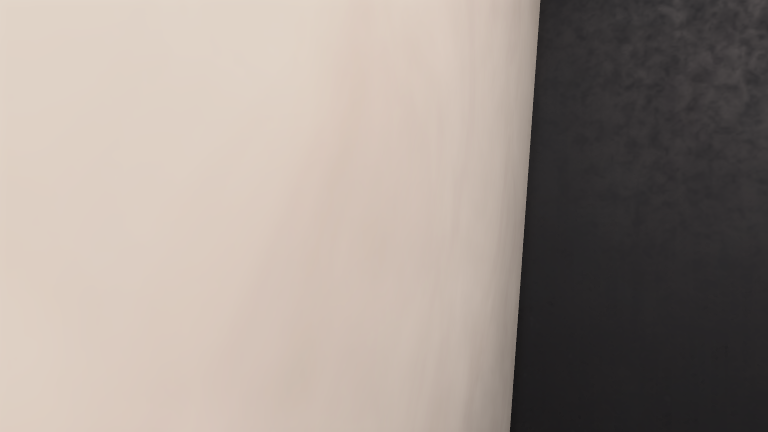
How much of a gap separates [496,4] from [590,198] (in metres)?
0.89

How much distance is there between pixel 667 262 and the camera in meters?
1.58

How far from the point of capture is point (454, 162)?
73.6 cm

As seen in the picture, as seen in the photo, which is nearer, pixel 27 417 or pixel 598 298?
pixel 27 417

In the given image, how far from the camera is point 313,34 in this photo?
34.1cm

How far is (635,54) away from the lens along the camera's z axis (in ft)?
5.31

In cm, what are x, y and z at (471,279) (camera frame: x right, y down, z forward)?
(15.2, 11.0, 91.6)

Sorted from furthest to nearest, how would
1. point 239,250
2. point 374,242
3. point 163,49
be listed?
1. point 374,242
2. point 239,250
3. point 163,49

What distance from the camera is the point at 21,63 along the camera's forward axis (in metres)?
0.17

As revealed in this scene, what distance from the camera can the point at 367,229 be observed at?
17.76 inches

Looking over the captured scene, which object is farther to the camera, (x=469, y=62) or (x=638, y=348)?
(x=638, y=348)

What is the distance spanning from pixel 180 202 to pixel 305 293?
0.14 metres

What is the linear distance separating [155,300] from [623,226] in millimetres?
1627

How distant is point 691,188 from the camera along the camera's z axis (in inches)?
61.42

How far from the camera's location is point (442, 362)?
75.0 centimetres

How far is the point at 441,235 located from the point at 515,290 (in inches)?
38.85

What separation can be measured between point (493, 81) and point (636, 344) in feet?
3.46

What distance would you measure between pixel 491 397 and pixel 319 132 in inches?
42.14

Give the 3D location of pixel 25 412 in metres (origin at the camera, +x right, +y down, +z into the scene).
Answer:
(-0.120, 0.066, 0.177)

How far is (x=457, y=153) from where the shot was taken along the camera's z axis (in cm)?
75.0

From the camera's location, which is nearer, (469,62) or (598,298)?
(469,62)

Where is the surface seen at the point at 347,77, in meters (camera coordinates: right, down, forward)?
(-0.027, -0.104, 0.394)

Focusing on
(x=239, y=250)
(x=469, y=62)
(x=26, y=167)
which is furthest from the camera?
(x=469, y=62)
